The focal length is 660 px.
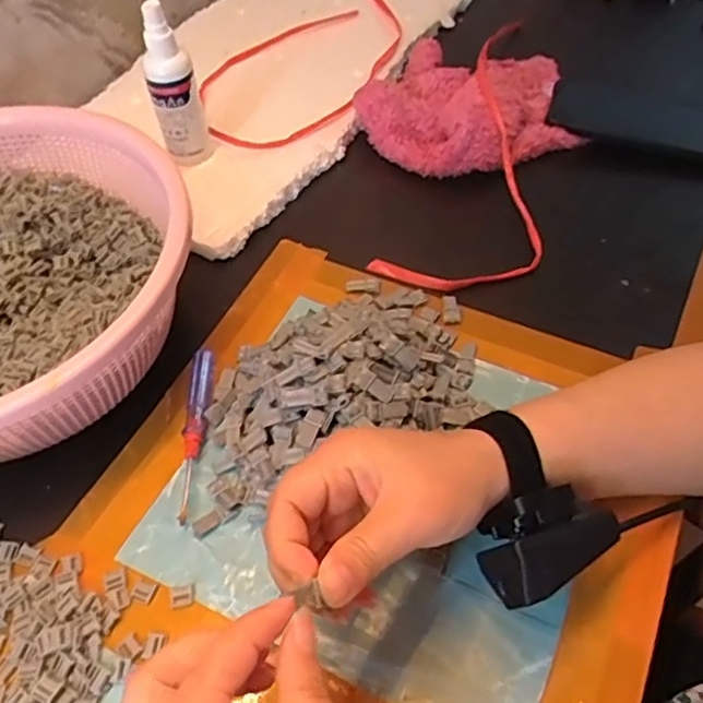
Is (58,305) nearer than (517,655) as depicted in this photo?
No

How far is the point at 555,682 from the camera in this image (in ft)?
1.11

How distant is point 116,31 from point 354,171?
10.46 inches

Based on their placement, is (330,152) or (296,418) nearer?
(296,418)

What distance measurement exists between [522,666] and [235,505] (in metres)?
0.18

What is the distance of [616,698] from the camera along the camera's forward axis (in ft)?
1.10

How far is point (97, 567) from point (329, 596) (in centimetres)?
18.4

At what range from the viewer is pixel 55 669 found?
34.2 cm

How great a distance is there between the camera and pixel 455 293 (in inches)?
19.43

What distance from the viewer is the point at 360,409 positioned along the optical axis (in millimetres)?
395

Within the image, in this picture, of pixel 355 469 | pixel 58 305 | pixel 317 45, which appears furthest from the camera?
pixel 317 45

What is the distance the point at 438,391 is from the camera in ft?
1.44

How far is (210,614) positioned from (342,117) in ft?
1.37

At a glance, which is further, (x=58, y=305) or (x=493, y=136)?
(x=493, y=136)

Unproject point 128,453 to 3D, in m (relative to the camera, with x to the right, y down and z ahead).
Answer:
(-0.142, 0.065, 0.419)

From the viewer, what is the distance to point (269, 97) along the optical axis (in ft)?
2.01

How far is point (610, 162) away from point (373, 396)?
0.32 meters

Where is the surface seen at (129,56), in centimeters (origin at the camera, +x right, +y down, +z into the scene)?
(-21.4, -28.5, 63.7)

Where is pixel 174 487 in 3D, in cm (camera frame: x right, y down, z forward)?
(-11.0, 8.4, 40.9)

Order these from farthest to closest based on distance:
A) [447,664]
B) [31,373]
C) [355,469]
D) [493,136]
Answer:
1. [493,136]
2. [31,373]
3. [447,664]
4. [355,469]

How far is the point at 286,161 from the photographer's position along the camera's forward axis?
1.815 feet

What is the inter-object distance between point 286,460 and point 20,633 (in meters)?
0.17

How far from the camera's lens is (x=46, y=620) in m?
0.36
